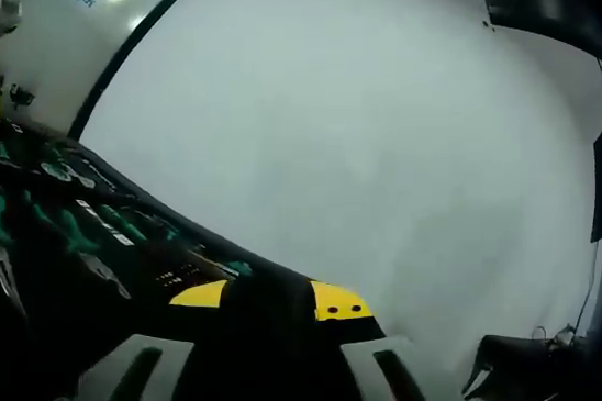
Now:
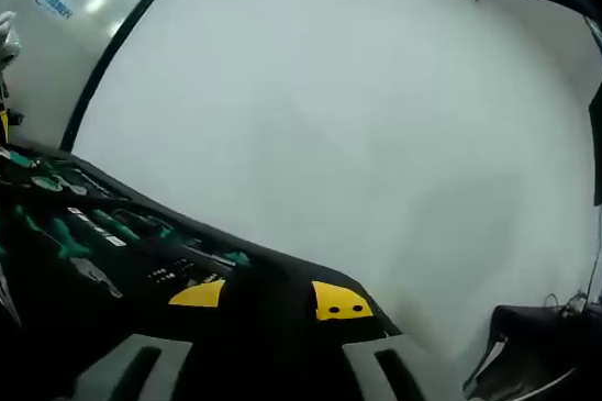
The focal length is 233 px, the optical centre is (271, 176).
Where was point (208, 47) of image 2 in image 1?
[226, 53]
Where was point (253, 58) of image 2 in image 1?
[270, 69]
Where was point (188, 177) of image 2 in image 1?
[195, 180]
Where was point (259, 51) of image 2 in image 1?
[277, 62]
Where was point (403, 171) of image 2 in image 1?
[408, 195]
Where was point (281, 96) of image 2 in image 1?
[295, 109]
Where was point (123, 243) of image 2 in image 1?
[131, 242]
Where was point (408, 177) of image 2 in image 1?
[411, 201]
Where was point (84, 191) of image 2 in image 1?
[92, 184]
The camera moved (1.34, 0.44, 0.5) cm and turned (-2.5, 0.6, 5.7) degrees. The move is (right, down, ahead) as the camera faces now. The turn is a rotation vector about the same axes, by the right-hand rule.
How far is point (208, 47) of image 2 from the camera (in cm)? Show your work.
Match in image 1: (226, 53)
Lens distortion: too large to triangulate
Depth by eye: about 73.3 cm
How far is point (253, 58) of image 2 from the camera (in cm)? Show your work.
Match in image 1: (270, 69)
Lens distortion: too large to triangulate
Depth by eye: about 69.8 cm
